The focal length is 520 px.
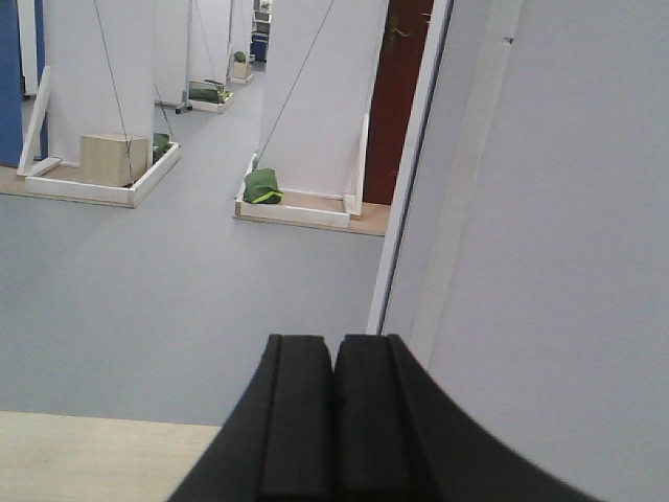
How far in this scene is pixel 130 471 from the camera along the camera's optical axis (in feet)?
3.933

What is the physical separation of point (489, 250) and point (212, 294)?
5.275 ft

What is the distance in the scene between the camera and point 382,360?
0.323 feet

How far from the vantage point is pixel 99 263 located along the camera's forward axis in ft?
6.943

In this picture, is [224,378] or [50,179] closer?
[224,378]

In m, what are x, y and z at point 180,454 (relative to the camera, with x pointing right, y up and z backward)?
(-0.376, -0.523, -1.263)

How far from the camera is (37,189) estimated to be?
2.700m

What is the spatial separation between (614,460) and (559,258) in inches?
10.43

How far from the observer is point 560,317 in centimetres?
52.8

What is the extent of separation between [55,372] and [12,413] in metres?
0.175

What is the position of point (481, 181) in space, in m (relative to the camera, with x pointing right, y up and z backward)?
(0.144, 0.056, -0.516)

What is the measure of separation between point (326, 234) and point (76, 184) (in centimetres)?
132.0

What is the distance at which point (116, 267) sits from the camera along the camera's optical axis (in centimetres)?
209.8

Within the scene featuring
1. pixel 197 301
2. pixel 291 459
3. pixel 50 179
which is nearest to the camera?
pixel 291 459

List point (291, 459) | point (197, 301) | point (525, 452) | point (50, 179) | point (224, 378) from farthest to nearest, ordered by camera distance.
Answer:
point (50, 179)
point (197, 301)
point (224, 378)
point (525, 452)
point (291, 459)

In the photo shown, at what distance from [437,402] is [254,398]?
31 millimetres

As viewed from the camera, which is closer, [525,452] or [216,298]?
[525,452]

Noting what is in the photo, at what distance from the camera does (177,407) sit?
1.415 metres

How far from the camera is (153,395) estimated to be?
144.0cm

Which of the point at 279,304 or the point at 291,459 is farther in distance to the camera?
the point at 279,304

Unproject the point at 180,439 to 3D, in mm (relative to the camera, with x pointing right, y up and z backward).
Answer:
(-389, -505, -1305)

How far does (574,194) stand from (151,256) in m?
2.028

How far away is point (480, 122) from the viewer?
1.615ft
